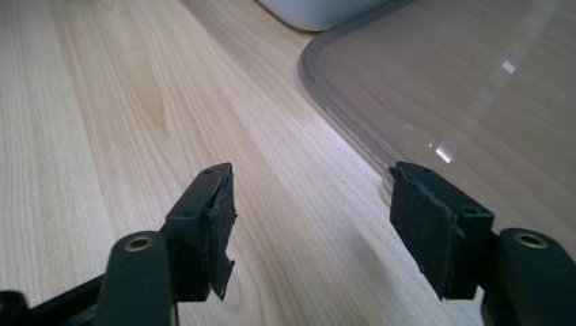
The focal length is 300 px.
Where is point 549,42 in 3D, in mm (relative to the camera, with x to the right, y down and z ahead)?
(157, -72, 176)

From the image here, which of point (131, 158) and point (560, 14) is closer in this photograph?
point (131, 158)

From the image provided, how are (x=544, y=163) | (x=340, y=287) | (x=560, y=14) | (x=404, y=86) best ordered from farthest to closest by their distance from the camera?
(x=560, y=14) → (x=404, y=86) → (x=544, y=163) → (x=340, y=287)

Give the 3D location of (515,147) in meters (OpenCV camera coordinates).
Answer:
(0.109, -0.007, 0.140)

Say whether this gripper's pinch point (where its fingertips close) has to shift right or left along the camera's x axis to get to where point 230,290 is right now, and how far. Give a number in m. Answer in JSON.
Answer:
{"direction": "left", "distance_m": 0.031}

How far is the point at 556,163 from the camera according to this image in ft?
0.438

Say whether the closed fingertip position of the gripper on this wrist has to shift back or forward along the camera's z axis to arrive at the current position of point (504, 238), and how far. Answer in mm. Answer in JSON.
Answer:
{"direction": "back", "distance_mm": 50}

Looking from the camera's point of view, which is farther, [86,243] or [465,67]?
[465,67]

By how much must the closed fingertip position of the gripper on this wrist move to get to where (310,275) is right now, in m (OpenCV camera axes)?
(0.000, 0.037, 0.003)

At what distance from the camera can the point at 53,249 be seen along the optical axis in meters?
0.128

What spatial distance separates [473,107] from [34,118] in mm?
248

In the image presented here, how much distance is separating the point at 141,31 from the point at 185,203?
0.194 meters

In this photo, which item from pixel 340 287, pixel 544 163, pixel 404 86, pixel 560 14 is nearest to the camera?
pixel 340 287

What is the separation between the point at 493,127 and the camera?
0.146 meters

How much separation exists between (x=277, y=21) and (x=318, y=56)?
5.1cm

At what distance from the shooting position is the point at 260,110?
0.165m

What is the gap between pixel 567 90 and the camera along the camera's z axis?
0.156 metres

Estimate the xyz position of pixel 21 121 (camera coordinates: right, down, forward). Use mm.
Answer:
(-157, -24, 173)

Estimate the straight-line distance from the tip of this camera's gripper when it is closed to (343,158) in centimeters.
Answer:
3.7

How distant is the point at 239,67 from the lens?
7.31 inches

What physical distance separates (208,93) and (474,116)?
0.146 m

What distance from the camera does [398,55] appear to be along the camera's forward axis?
18.0cm

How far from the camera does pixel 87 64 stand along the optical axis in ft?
0.648

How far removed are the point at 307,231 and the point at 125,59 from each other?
0.561 feet

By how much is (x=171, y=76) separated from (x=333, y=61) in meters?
0.101

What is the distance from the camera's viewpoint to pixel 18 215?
13.9 cm

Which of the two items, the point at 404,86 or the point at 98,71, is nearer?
the point at 404,86
